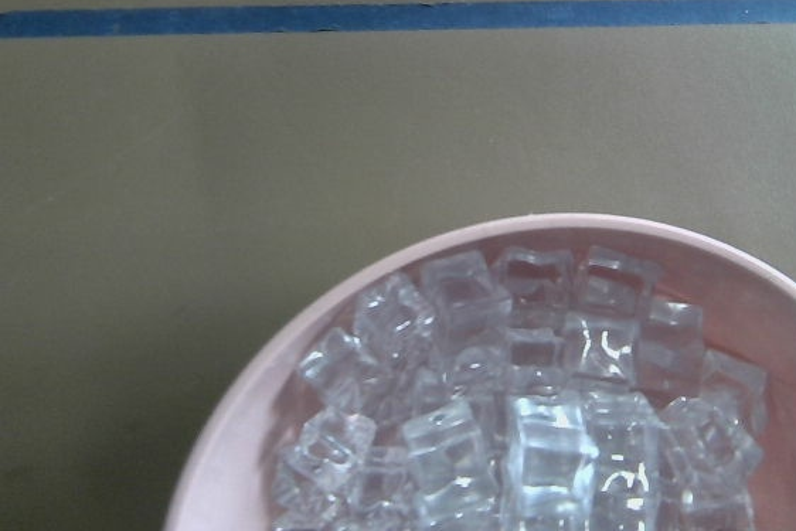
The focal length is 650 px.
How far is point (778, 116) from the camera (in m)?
0.260
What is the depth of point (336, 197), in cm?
25.5
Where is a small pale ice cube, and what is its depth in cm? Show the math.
Position in the image: (329, 452)
Endpoints: (310, 477), (352, 414)
Span in the image = √((352 - 310)² + (477 - 414)²) = 76 px
Real span ≈ 2.5 cm
Distance = focal length · real span / span in the image = 650 · 2.5 / 76 = 21.4 cm
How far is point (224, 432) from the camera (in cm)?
16.4
